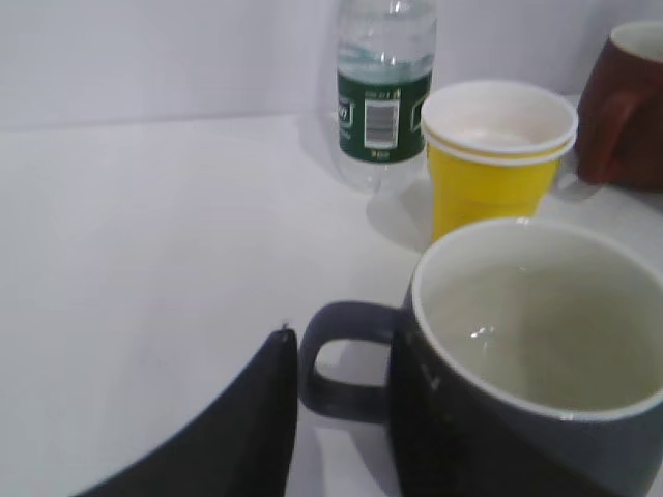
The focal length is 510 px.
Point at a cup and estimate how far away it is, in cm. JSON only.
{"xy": [620, 109], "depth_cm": 28.9}
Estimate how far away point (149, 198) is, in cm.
34.2
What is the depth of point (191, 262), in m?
0.288
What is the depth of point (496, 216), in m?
0.245
